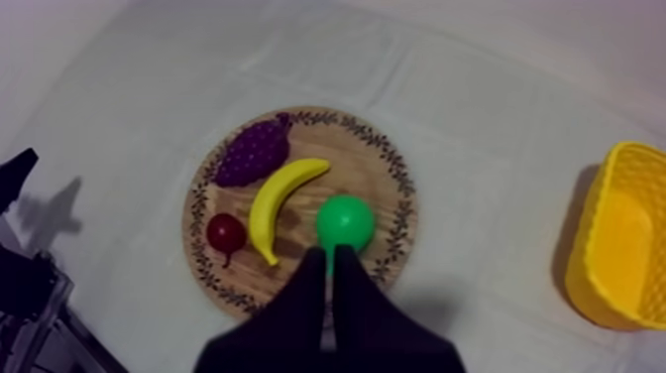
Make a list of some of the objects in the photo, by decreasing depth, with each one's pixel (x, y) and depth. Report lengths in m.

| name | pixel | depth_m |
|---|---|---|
| round wooden board | [366, 166] | 0.499 |
| purple toy grapes | [262, 148] | 0.481 |
| yellow toy banana | [266, 205] | 0.458 |
| red toy cherry | [225, 233] | 0.445 |
| yellow plastic basket | [615, 276] | 0.405 |

